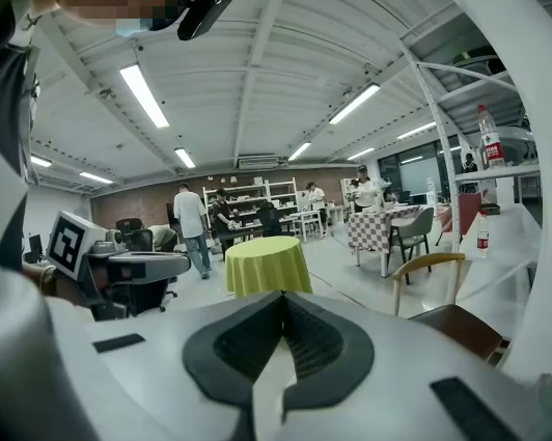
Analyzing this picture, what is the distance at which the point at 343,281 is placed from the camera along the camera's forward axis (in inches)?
68.20

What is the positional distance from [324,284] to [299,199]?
3754 mm

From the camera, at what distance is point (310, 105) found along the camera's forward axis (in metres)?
2.541

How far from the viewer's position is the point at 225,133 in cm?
317.5

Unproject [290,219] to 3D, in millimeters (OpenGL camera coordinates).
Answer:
(437, 33, -4869)

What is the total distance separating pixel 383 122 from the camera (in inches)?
123.63

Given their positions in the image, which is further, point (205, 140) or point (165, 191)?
point (165, 191)

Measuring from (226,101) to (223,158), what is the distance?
2281 mm

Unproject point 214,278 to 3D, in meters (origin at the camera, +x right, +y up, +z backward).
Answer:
(-1.070, -1.000, -2.540)

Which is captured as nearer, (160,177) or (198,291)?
(198,291)

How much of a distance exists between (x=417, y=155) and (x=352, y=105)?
11.641 feet

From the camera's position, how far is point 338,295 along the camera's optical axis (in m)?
1.487

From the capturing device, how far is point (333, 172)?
5661mm

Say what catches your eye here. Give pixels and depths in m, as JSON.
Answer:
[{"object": "checked cloth", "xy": [376, 228], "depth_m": 1.584}, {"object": "yellow-green cloth", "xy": [267, 266], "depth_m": 0.988}]

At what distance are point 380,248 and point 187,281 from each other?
118.76 inches

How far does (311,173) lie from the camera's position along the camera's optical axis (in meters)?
5.434

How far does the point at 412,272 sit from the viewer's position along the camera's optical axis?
4.724 ft

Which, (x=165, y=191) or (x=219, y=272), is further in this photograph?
(x=165, y=191)
